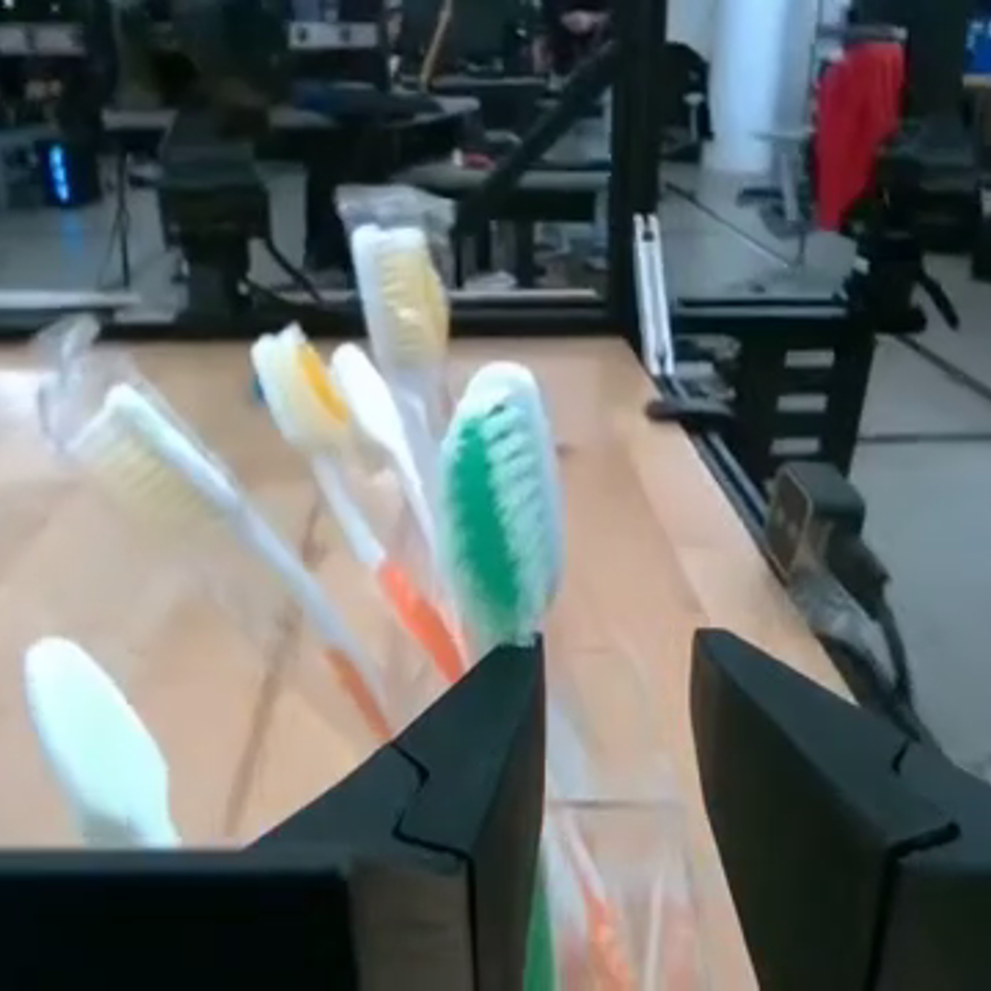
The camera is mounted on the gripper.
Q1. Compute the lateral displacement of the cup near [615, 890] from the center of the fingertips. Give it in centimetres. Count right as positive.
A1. 1.5

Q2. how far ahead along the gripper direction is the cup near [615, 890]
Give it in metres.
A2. 0.114

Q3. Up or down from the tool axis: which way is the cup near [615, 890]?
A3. down

